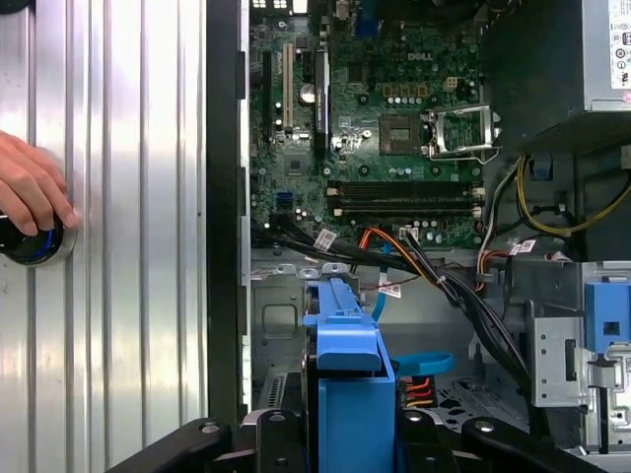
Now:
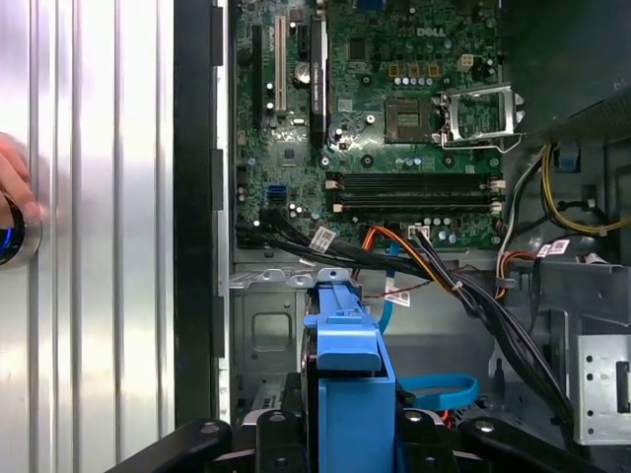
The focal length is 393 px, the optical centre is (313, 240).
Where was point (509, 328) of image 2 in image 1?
[484, 316]
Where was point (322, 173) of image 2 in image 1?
[325, 182]
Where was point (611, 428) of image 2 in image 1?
[561, 393]
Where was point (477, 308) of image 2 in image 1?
[458, 299]
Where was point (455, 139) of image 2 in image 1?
[442, 151]
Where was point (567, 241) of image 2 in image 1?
[533, 241]
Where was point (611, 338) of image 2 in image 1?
[562, 320]
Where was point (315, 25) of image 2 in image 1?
[318, 54]
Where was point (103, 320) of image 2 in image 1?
[130, 311]
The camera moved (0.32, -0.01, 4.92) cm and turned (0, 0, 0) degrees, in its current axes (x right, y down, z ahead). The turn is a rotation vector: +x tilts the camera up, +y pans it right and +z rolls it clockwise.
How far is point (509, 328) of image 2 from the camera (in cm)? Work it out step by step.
Match in image 1: (484, 316)
Lens distortion: small
With the camera's turn undone = (484, 316) rotated by (0, 0, 0) degrees = (484, 316)
Parallax in x = 484 − 509 = -25 px
Pixels from centre = 484 − 313 = 171 px
Depth = (focal length × move right − pixels from centre × move ahead) / parallax = (393 × 0.32 − 171 × 4.92) / (-25) = (125.76 − 841.32) / (-25) = -715.56 / (-25) = 28.6 cm
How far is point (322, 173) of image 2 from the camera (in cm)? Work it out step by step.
Match in image 1: (325, 182)
Lens distortion: small
With the camera's turn undone = (325, 182) rotated by (0, 0, 0) degrees = (325, 182)
Parallax in y = 182 − 173 = 9 px, too small to triangulate
Depth by eye ≈ 35.9 cm
